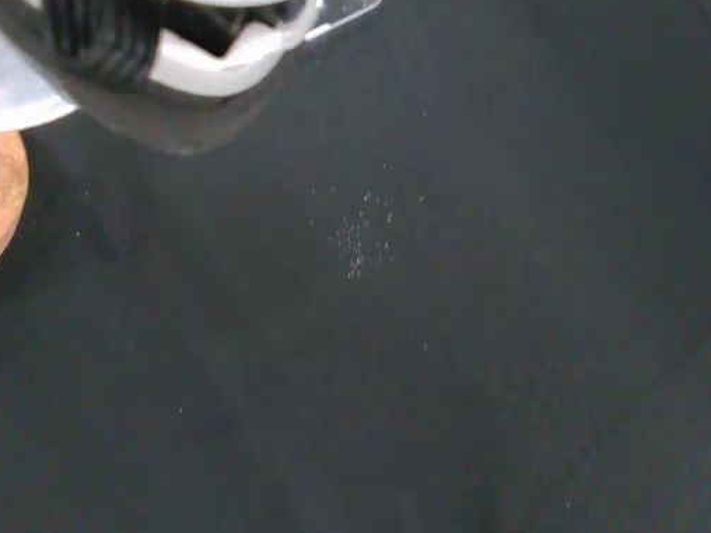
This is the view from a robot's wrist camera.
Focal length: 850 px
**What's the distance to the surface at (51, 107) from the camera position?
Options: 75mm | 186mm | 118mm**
186mm

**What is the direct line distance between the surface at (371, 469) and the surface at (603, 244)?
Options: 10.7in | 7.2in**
7.2in

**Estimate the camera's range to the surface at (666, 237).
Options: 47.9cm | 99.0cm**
47.9cm

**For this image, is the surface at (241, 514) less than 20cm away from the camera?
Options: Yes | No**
No

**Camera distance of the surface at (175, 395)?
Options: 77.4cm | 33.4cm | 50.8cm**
33.4cm

